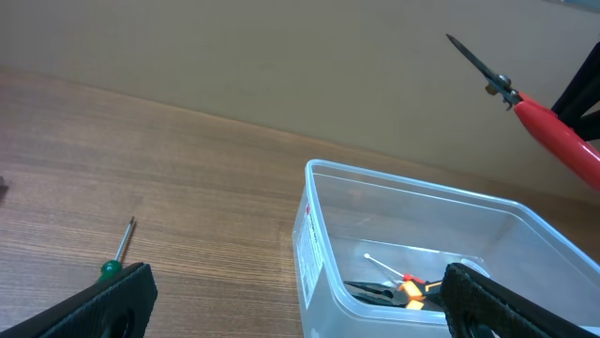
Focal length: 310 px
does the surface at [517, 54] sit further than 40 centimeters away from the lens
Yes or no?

Yes

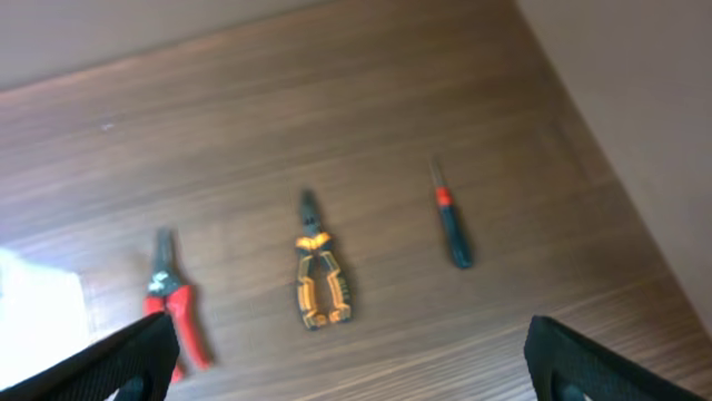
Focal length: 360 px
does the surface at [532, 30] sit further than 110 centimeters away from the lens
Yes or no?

No

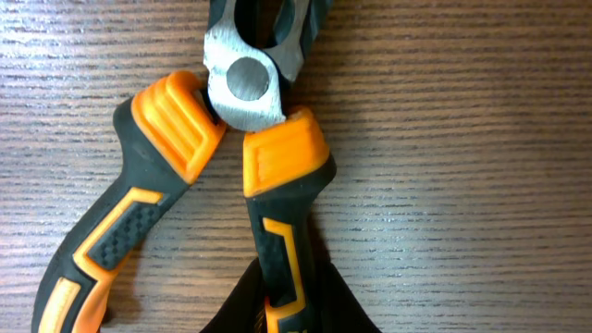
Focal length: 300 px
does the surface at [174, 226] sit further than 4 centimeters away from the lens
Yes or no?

Yes

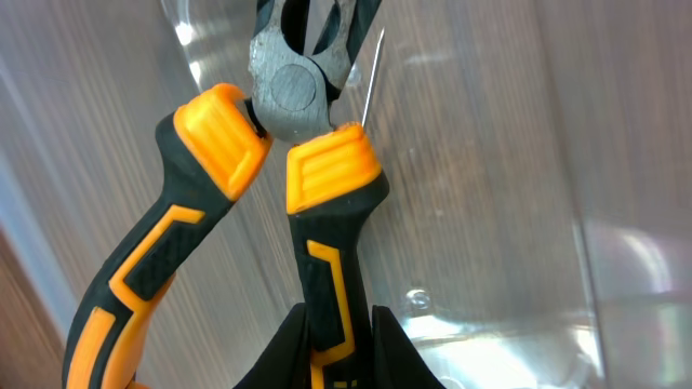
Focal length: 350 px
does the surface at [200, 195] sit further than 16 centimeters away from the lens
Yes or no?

No

